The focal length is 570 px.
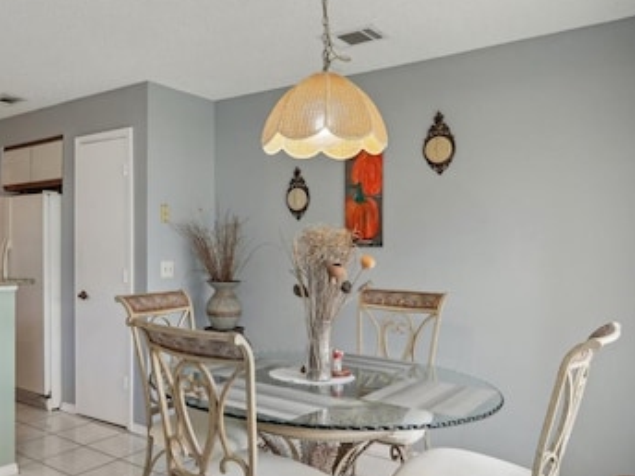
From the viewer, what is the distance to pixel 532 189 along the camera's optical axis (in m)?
3.30

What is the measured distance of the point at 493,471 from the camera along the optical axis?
2149mm

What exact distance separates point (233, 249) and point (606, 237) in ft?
7.62

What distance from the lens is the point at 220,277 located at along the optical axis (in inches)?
160

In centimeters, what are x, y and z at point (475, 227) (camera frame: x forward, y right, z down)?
(345, 88, -6)

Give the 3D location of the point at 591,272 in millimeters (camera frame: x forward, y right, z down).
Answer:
(3146, 1365, 177)

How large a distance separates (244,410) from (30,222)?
10.8 feet

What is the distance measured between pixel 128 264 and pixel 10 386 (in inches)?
45.3

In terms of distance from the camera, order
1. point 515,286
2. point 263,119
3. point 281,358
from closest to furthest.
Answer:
1. point 281,358
2. point 515,286
3. point 263,119

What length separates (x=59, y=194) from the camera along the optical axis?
4.38 m

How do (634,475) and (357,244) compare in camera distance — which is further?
(357,244)

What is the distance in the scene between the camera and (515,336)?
3315 millimetres

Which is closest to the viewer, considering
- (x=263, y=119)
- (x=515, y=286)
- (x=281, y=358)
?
(x=281, y=358)

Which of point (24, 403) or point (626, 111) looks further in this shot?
point (24, 403)

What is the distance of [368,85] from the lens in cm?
380

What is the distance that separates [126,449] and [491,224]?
264 cm

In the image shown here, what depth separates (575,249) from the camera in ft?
10.5

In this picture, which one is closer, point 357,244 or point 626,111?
point 626,111

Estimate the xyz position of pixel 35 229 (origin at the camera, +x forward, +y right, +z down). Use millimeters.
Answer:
(4278, -2245, -67)

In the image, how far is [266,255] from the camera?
165 inches

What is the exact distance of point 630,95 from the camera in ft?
10.1

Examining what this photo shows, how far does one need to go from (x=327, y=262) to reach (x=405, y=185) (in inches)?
58.9

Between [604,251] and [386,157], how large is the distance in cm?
130
